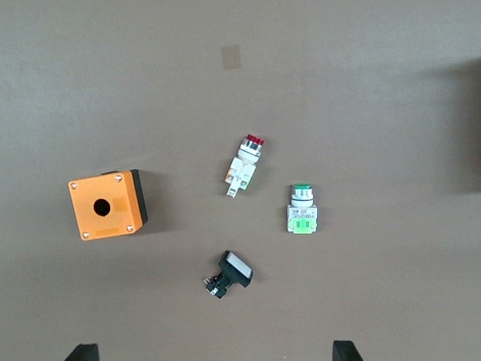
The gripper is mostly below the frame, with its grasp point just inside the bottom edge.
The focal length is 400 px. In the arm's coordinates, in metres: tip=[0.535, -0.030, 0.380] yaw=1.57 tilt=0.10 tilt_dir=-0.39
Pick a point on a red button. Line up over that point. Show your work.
Red button: at (243, 165)
Spot straight below the gripper: (247, 195)
Offset right in the picture ~ -0.003 m
Offset up in the picture ~ 0.044 m
Picture right, in the arm's axes = (cos(yaw), sin(yaw)) = (cos(1.57), sin(1.57)) = (0.001, 1.000)
Picture up, in the arm's axes = (-sin(yaw), cos(yaw)) = (-1.000, 0.001)
Move = offset right * picture right + offset up * picture up = -0.003 * (0.001, 1.000) + 0.044 * (-1.000, 0.001) = (-0.044, -0.003) m
Target = tip + move = (0.535, -0.030) + (-0.044, -0.003) = (0.491, -0.033) m
Length of the move = sqrt((-0.044)**2 + (-0.003)**2) = 0.044 m
Lined up already (within 0.02 m)? 0.044 >= 0.02, so no
